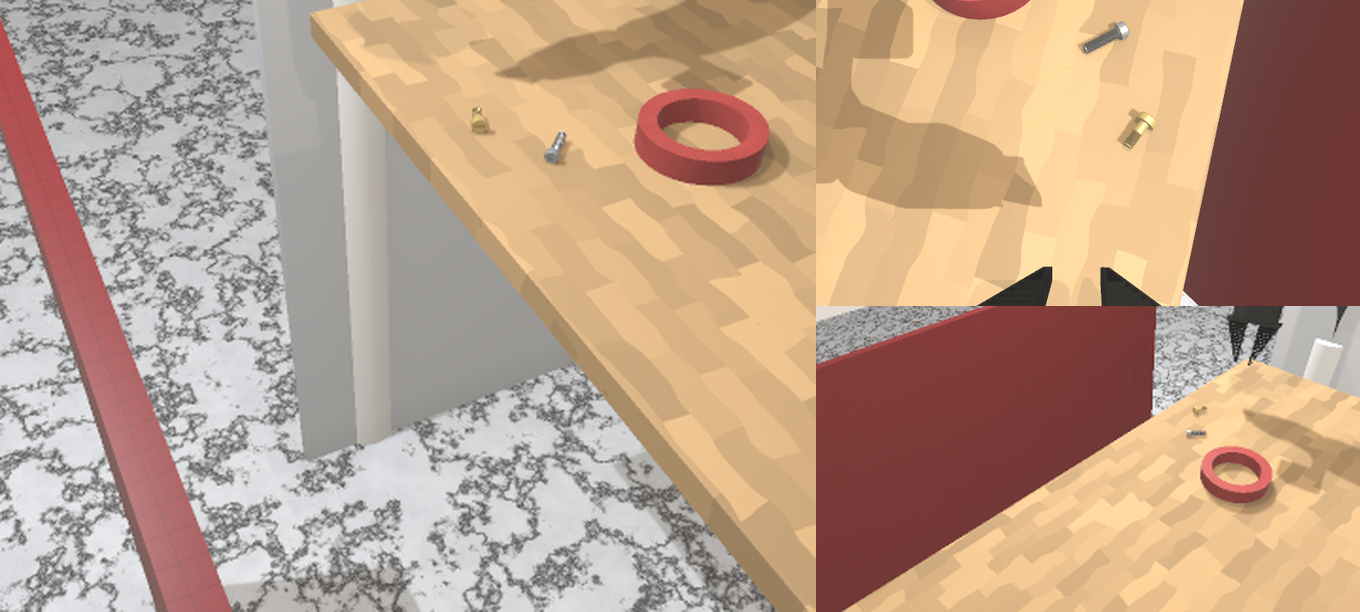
Depth to the bolt at [1140, 128], please. Give it in cm. Return JSON.

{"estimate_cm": 23.1}

Could you check if point [955, 231] is closer to the camera than 50 centimeters? Return JSON.

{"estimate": true}

I'd like the distance from the camera to point [1040, 11]. Give it in cm. Return JSON.

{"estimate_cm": 25.6}

I'd like to know the distance between point [938, 5] and the bolt at [1140, 128]. Give it in cm. Return JSON.

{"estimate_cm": 18.3}

Report the depth value at point [1017, 167]. Give it in cm. Return JSON.

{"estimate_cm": 23.8}

From this vantage point, how far off is point [1050, 117] in cm? Return JSON.

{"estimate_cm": 24.3}

depth check: point [1229, 204] vs point [1120, 184], which is farther
Return JSON.

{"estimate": "point [1229, 204]"}

